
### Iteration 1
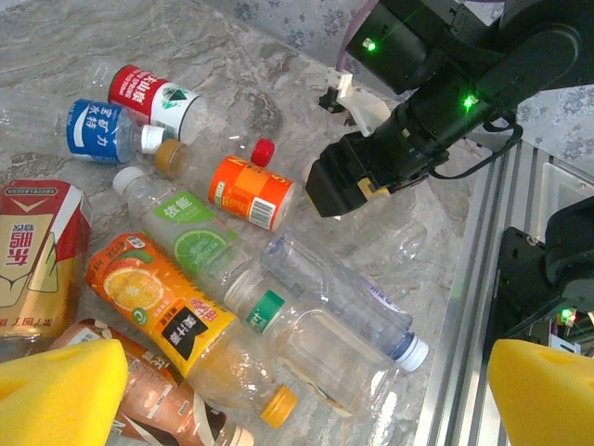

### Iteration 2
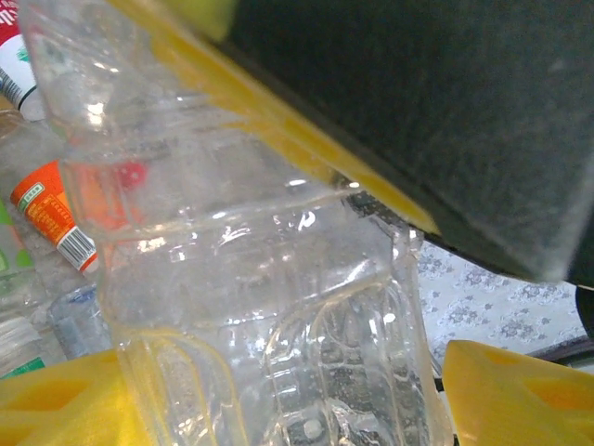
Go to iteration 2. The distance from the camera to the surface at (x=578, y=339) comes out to 582 millimetres.
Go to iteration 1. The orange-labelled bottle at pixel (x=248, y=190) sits 367 millimetres from the camera.
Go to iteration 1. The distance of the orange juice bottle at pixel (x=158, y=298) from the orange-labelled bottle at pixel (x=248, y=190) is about 135 millimetres.
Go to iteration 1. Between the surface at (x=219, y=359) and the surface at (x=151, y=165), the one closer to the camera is the surface at (x=219, y=359).
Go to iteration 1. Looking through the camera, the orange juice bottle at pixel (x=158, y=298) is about 291 millimetres away.
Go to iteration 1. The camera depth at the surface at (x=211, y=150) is 453 millimetres.
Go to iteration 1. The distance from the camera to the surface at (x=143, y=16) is 563 millimetres.
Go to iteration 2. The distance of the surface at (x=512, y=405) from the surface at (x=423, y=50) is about 63 millimetres.
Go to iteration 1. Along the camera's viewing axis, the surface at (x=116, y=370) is 90 millimetres out.
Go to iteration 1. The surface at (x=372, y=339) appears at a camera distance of 331 millimetres.
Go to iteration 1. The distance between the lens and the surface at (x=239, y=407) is 285 millimetres.
